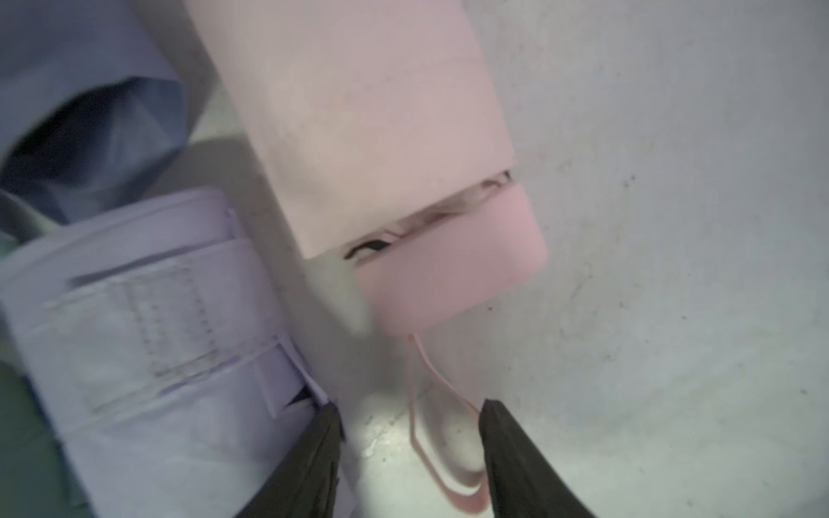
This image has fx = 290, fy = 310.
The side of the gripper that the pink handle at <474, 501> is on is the right.
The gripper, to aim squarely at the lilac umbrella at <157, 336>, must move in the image up.
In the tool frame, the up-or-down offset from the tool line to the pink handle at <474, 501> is 1.4 inches down.
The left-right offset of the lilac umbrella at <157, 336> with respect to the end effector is 2.6 inches to the left.
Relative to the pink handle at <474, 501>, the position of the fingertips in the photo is higher.
